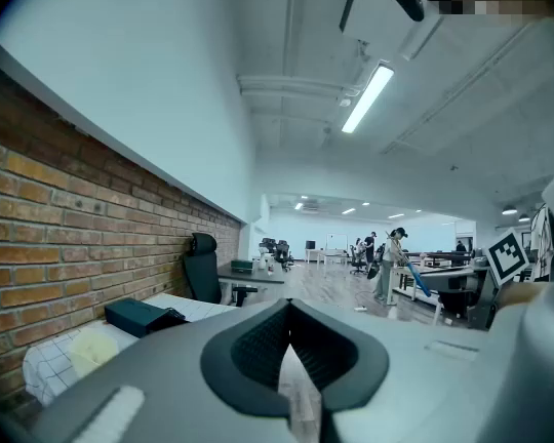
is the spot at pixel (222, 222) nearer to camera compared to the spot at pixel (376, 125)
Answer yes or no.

yes

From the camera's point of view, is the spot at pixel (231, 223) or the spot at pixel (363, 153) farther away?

spot at pixel (363, 153)

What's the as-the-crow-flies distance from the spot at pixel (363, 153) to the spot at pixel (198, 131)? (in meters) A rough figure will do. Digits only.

3.6

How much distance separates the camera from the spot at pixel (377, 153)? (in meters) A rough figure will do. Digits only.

3.2

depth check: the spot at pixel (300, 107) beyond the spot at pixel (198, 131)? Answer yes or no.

yes

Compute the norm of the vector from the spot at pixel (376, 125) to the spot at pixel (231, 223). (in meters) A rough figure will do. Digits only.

3.1

